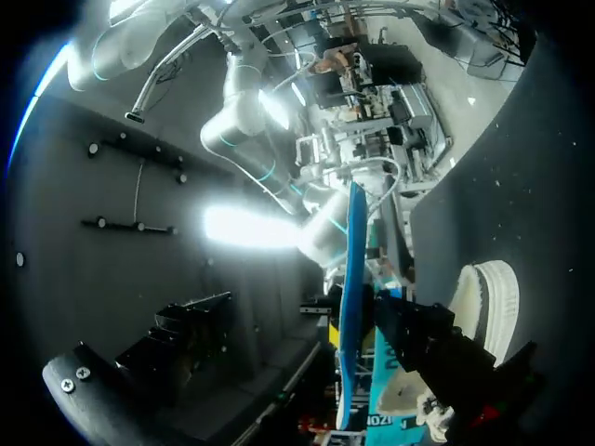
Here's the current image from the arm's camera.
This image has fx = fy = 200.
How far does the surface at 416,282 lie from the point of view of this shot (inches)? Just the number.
23.0
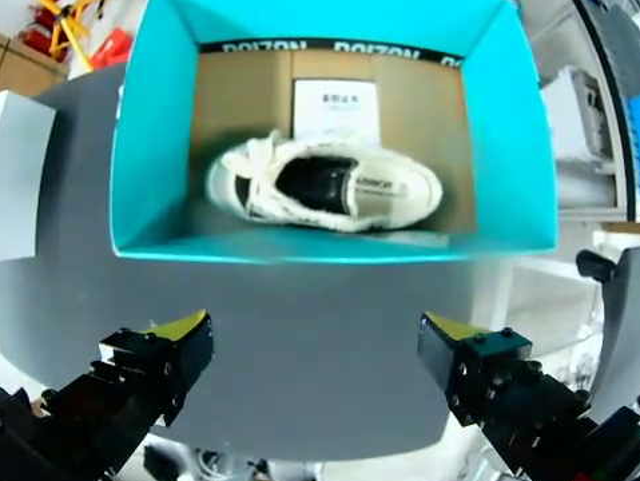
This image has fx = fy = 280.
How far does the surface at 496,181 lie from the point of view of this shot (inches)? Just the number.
11.5
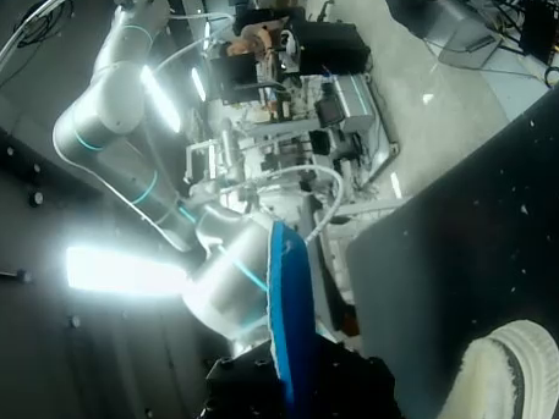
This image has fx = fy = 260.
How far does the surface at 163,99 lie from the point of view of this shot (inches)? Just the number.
156.8
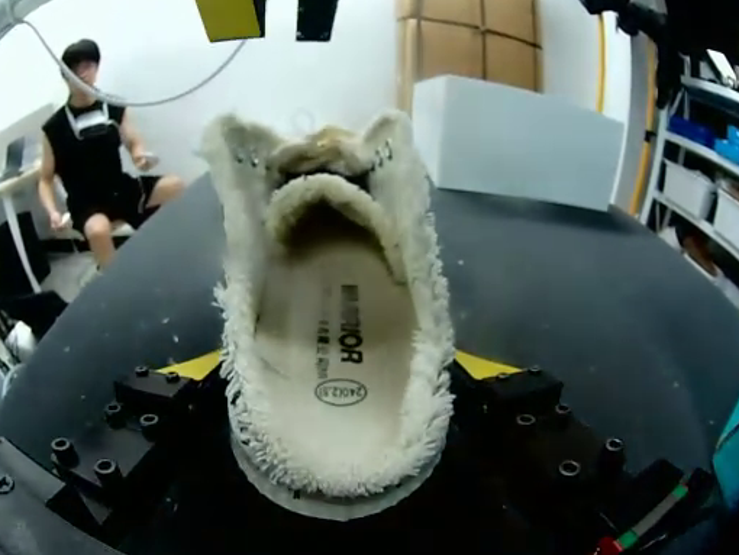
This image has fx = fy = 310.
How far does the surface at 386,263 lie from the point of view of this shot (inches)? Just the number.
5.9
